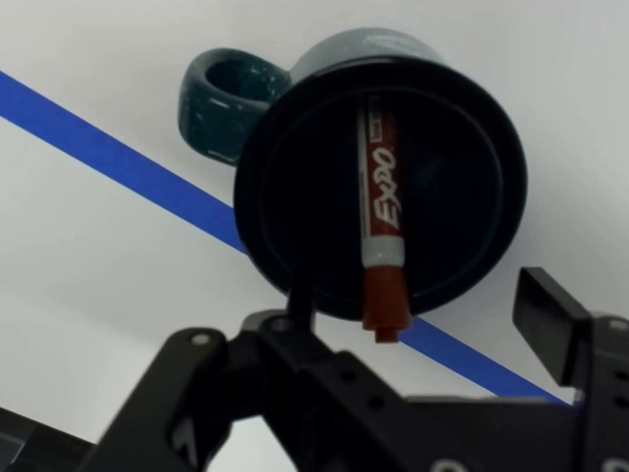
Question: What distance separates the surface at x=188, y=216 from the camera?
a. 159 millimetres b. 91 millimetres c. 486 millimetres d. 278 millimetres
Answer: d

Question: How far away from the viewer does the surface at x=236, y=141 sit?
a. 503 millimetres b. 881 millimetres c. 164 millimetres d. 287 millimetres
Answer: c

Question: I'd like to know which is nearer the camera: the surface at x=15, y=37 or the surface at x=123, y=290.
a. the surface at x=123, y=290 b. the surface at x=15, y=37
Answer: b

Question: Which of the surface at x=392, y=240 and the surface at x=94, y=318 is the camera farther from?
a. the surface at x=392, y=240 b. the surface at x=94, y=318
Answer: b

